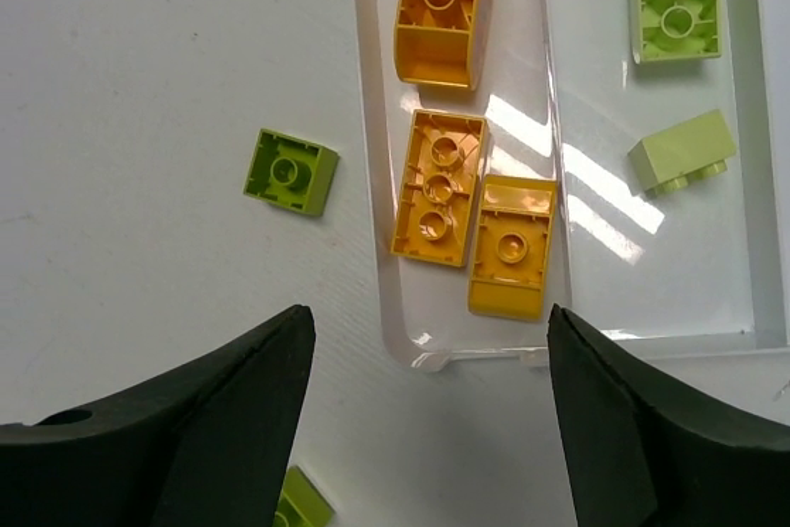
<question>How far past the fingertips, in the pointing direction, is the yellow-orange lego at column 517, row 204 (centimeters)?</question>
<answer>8.7 centimeters</answer>
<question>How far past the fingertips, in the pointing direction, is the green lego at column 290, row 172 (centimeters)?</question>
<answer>11.6 centimeters</answer>
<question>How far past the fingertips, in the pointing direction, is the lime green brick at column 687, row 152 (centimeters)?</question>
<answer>8.7 centimeters</answer>
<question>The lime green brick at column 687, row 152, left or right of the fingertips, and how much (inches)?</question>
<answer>right by 3.8 inches</answer>
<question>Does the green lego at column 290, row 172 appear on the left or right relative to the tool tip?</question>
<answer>left</answer>
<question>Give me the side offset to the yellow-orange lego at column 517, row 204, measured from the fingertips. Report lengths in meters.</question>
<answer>right by 0.033 meters</answer>
